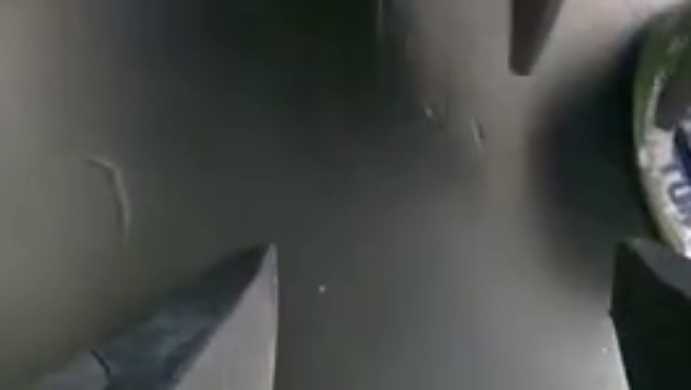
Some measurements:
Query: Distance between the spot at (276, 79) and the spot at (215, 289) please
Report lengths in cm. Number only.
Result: 7.3
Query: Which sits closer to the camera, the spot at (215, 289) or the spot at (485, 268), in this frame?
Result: spot at (215, 289)
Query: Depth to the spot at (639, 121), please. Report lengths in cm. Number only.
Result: 18.5
